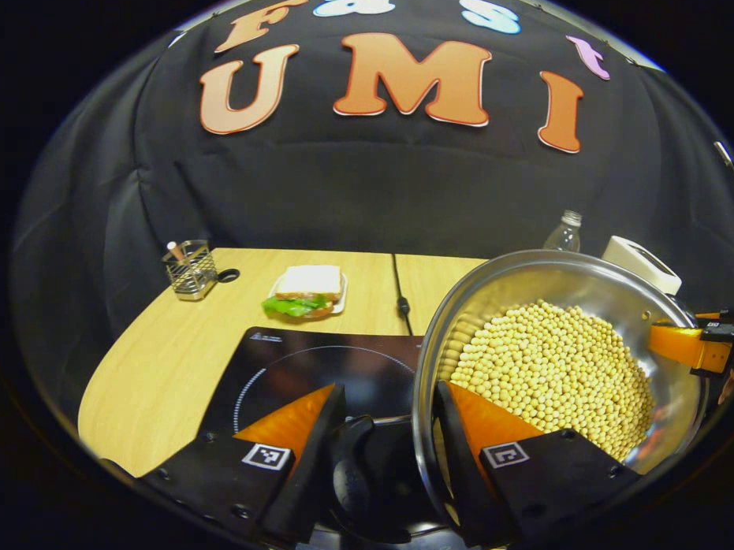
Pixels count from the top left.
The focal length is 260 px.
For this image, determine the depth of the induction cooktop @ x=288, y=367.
255 mm.
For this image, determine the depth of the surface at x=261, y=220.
632 mm.
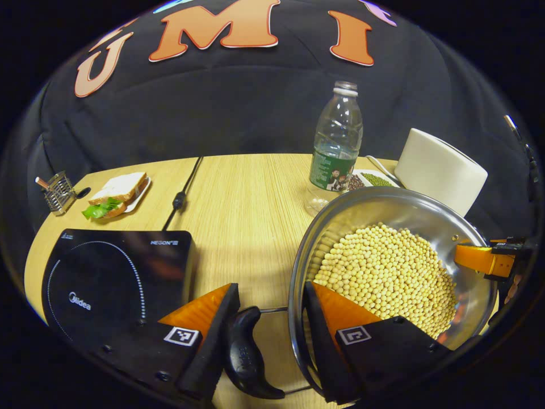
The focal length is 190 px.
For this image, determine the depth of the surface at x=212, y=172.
399 mm.
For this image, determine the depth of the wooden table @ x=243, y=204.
311 mm.
